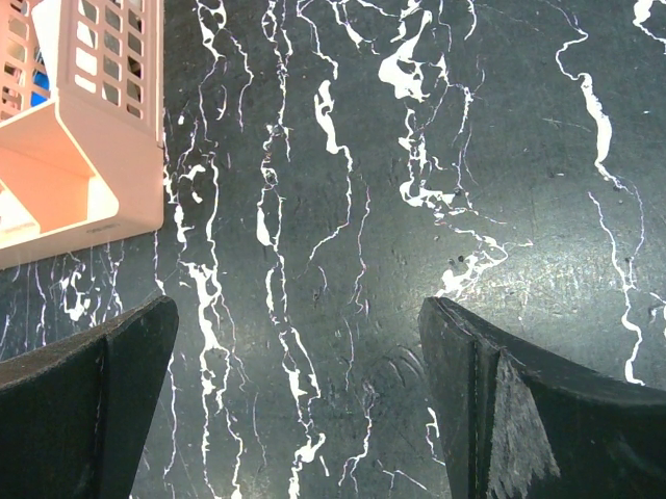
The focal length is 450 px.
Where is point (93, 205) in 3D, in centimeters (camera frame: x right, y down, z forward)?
(-19.8, -3.7, 36.5)

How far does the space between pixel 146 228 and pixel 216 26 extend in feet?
0.54

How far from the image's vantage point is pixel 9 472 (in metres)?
0.07

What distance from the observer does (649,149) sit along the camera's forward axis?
0.22 metres

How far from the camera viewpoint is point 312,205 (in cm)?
28.5

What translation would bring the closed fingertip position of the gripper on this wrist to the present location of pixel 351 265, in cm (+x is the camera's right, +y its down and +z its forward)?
(2.3, -0.9, 11.8)

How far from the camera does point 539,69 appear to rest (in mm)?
243

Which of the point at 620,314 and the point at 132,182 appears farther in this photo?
the point at 132,182

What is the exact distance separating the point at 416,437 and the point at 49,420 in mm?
196

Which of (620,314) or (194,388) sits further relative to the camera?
(194,388)

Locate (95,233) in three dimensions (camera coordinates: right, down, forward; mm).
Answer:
(-177, -12, 329)

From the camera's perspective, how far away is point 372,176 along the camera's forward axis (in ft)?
0.89

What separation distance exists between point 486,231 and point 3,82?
1.145 feet

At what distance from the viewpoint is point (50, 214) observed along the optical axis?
13.21 inches

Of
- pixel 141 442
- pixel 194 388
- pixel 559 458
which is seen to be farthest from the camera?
pixel 194 388

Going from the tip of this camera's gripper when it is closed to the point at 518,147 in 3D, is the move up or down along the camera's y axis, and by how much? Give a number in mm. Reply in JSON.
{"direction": "up", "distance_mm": 73}

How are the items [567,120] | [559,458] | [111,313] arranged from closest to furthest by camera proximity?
[559,458], [567,120], [111,313]

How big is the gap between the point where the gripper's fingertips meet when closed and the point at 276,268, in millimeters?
141

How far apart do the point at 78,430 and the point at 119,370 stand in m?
0.02

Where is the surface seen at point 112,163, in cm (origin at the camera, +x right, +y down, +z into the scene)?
(-14.8, -5.8, 29.8)

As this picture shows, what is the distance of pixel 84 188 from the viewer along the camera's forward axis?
0.37m

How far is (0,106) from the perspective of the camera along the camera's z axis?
315mm

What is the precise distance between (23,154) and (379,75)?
0.26 m

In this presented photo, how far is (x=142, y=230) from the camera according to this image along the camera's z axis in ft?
1.09

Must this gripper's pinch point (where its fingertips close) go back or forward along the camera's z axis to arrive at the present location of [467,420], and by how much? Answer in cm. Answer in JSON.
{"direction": "back", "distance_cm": 4.2}

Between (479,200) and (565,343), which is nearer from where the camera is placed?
(565,343)

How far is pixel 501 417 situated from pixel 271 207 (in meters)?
0.23
